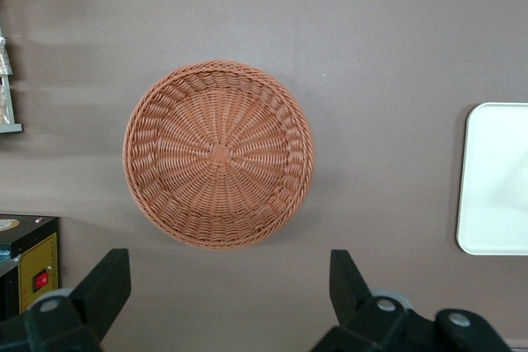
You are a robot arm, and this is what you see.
Check whether the round reddish-brown wicker basket seen at 218,154 sits less than 200 mm away from the jaw tips. True or false? False
